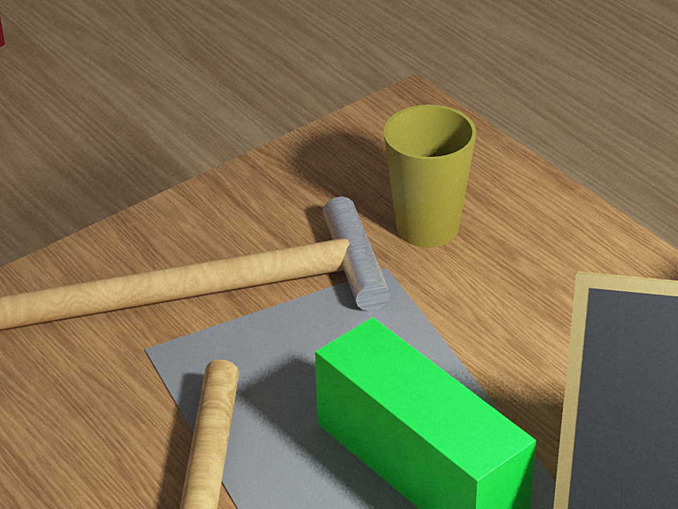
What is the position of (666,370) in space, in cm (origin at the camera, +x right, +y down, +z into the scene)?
(20.4, 7.2, 103.8)

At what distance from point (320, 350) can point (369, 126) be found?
0.369 m

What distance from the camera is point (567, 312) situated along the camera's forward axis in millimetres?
1272

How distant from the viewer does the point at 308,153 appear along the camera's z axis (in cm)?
143.1

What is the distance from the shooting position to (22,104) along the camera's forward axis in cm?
261.9

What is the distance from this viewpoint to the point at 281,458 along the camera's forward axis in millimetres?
1160

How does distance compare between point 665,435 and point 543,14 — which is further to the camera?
point 543,14

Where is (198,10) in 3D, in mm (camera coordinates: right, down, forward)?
(-237, -413, 2822)

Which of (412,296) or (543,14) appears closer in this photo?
(412,296)

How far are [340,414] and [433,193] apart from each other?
22.2 centimetres

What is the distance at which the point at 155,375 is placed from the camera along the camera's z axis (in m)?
1.227

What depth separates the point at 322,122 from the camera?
146.6cm

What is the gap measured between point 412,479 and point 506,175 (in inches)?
14.75

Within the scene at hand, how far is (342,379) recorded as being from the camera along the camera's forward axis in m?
1.125

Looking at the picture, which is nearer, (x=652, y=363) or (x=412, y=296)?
(x=652, y=363)

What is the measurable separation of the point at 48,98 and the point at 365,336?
158.5 centimetres

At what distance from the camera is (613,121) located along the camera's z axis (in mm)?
2557
